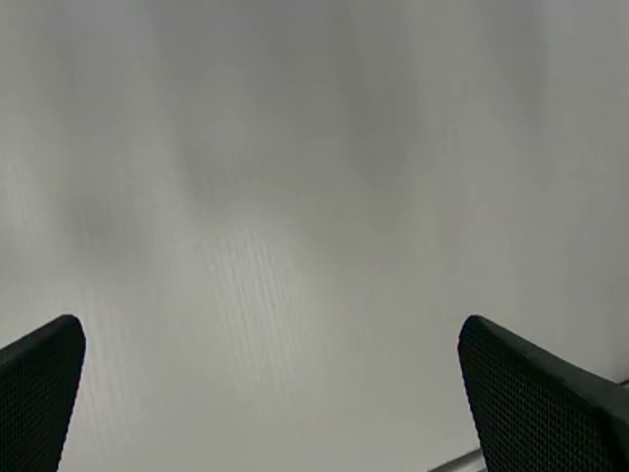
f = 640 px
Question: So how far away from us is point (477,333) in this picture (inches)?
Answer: 5.7 inches.

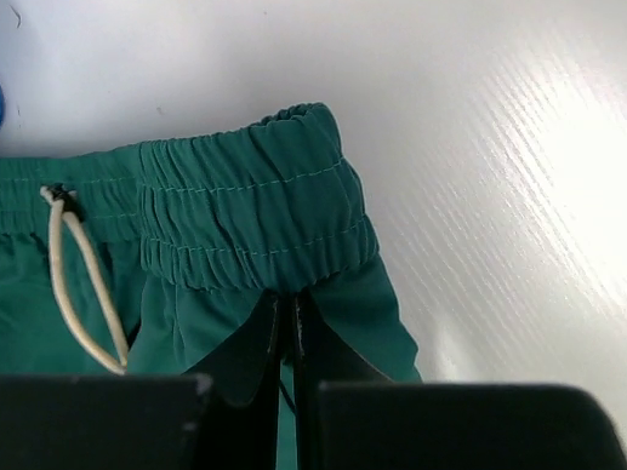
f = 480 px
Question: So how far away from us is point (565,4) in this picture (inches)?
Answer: 8.7 inches.

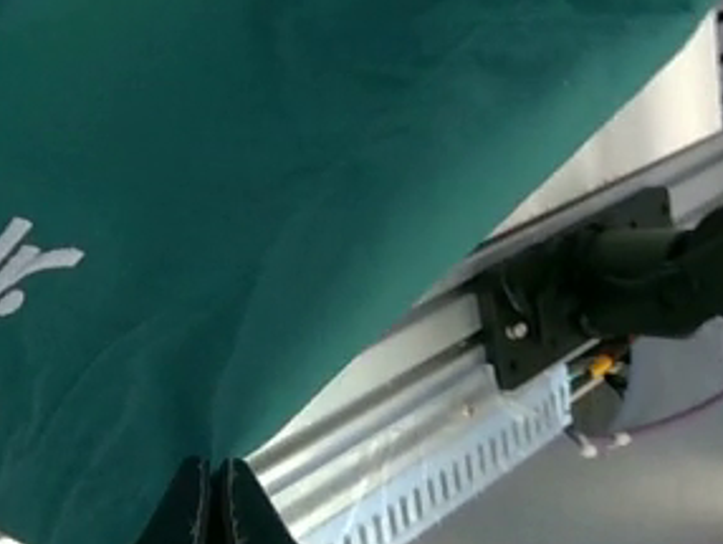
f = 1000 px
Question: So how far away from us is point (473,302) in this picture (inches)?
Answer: 21.5 inches.

